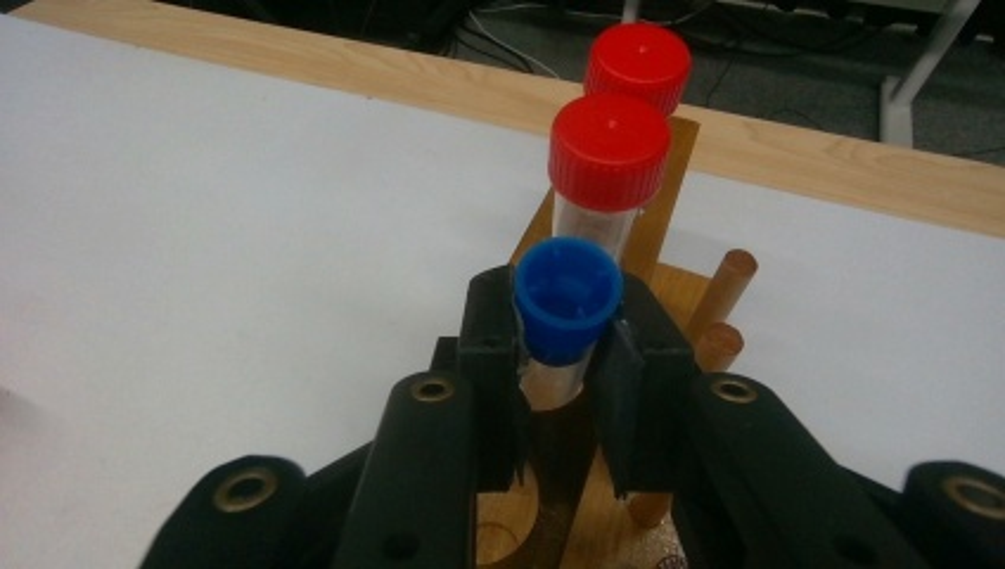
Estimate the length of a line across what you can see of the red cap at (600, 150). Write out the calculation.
True size ≈ 1.9 cm
Edges: (550, 141), (664, 163)
Size in the image = sqrt((664 - 550)^2 + (163 - 141)^2) = 116 px
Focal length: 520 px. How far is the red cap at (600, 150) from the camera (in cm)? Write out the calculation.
Distance = focal length * true size / size in the image = 520 * 1.9 / 116 = 8.5 cm
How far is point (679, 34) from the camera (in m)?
1.701
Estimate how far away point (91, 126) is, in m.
0.317
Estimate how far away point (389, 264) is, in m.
0.244
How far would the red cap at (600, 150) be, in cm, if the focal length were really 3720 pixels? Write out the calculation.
Distance = focal length * true size / size in the image = 3720 * 1.9 / 116 = 60.9 cm
